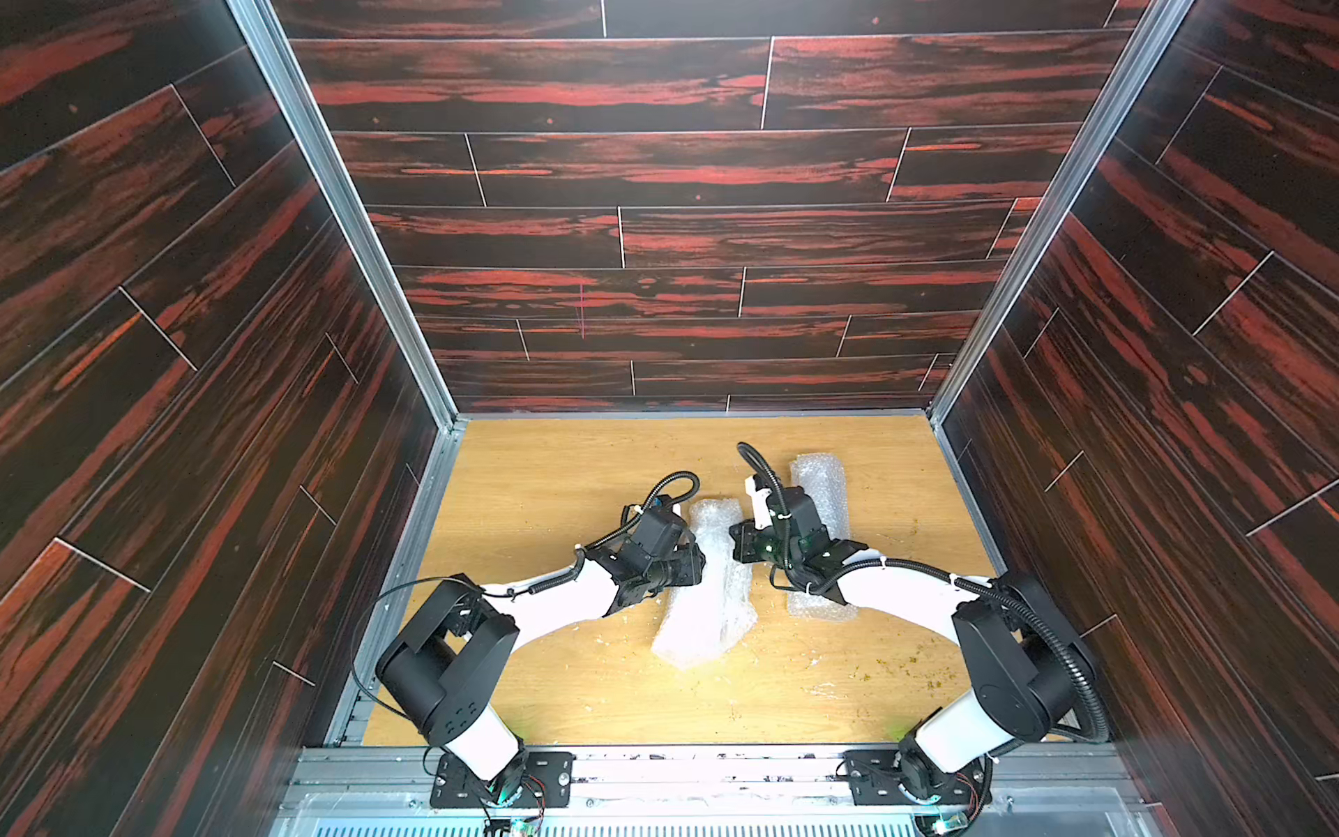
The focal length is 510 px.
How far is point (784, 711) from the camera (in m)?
0.814
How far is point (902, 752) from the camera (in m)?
0.690
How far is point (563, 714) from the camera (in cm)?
81.6
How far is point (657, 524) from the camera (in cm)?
69.7
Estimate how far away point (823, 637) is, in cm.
88.5
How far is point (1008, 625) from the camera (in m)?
0.509
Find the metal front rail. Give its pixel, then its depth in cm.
(618, 792), 74.3 cm
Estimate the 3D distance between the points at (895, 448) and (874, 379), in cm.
16.7
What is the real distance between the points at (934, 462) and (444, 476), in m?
1.083
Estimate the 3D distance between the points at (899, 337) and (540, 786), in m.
1.064
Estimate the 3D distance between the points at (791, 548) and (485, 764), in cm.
46.8
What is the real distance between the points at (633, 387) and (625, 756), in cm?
74.7
